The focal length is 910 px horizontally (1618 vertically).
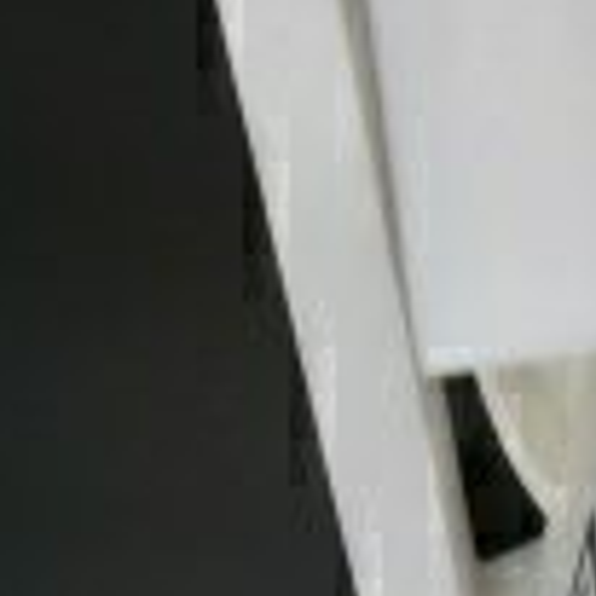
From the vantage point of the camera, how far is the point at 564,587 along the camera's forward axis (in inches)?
6.18

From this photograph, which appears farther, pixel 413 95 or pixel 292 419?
pixel 292 419

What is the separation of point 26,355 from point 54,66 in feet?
0.13

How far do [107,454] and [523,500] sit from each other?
0.10 meters

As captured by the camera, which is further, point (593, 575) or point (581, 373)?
point (581, 373)

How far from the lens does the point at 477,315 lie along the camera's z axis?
0.09 meters

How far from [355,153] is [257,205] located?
0.04 meters

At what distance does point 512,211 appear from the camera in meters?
0.09

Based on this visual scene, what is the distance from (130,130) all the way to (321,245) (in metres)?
0.05

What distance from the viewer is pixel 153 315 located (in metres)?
0.21

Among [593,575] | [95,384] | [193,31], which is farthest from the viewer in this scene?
[95,384]

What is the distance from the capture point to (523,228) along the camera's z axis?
0.09 meters

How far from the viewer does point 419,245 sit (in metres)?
0.09

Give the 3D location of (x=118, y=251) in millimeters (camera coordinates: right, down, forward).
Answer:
(-39, -6, 208)

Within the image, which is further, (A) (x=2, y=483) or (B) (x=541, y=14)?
(A) (x=2, y=483)

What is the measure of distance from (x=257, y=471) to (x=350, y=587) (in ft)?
0.09

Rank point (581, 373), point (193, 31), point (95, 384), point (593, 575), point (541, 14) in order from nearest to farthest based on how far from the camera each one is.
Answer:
point (541, 14) < point (593, 575) < point (581, 373) < point (193, 31) < point (95, 384)

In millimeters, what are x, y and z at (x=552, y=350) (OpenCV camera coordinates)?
(25, 3, 88)

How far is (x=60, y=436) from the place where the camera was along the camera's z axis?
22.3 cm

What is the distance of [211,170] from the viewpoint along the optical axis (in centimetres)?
20.0

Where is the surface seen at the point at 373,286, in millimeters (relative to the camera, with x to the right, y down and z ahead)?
(14, -1, 168)

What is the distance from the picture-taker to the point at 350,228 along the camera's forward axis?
16.5cm

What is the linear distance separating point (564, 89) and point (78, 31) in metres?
0.14
